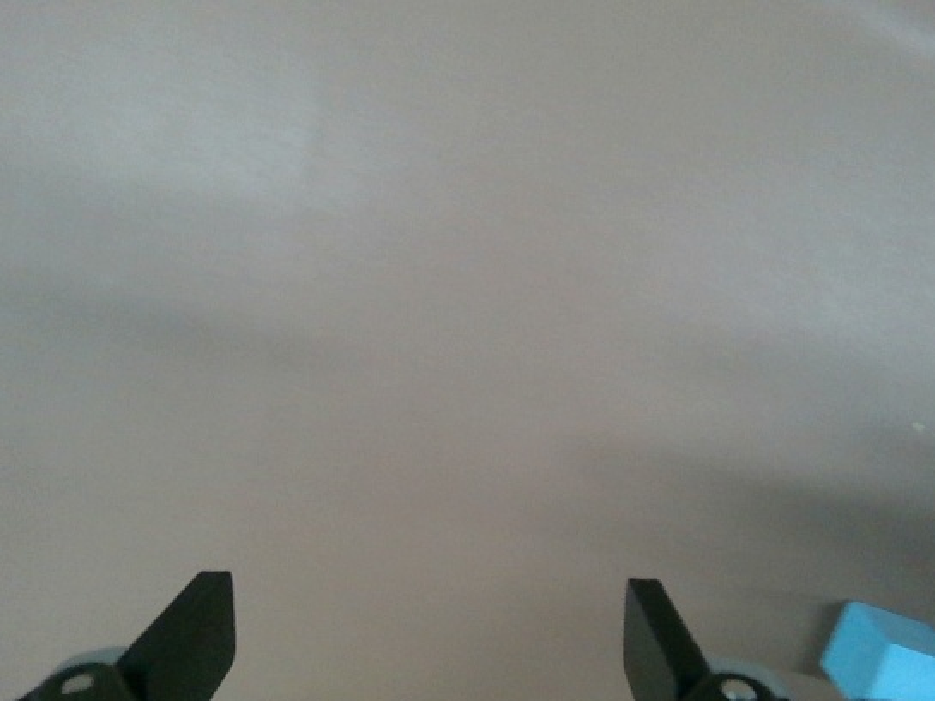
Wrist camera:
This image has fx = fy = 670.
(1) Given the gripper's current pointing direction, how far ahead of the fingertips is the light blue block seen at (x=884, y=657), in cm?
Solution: 28.1 cm.
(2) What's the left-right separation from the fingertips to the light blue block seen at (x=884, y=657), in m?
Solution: Right: 0.297 m.
